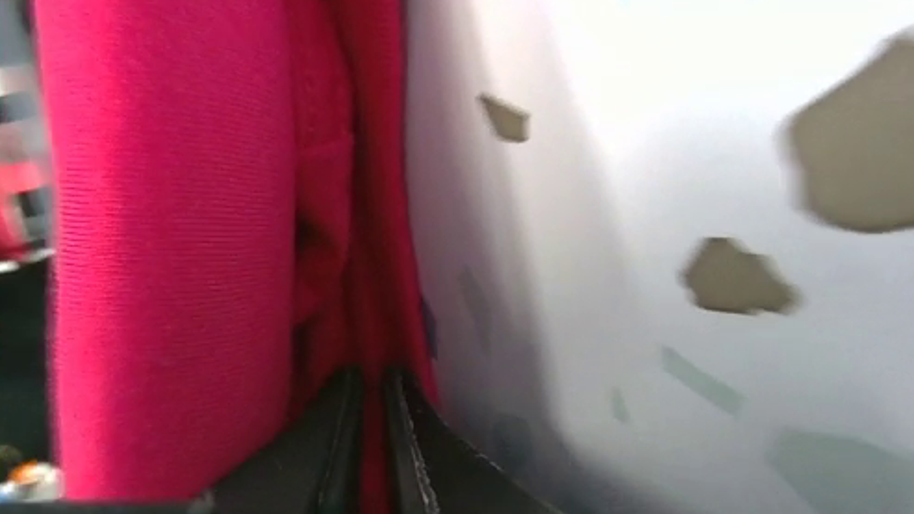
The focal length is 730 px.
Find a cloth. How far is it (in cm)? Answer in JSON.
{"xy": [217, 4], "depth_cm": 9.3}
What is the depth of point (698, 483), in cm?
8.7
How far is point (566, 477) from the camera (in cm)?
11.1
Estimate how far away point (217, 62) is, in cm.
9.4
